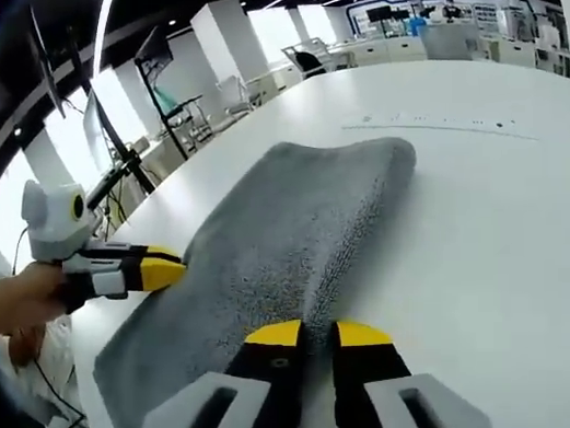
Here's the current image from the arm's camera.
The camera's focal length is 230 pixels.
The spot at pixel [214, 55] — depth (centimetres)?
354.1
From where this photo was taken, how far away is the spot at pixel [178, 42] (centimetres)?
355.8
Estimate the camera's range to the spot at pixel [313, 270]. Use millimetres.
135
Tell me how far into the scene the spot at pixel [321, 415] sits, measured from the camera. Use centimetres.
8.6
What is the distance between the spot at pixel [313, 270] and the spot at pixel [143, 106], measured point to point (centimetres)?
517.9
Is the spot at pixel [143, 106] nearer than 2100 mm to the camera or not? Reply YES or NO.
NO
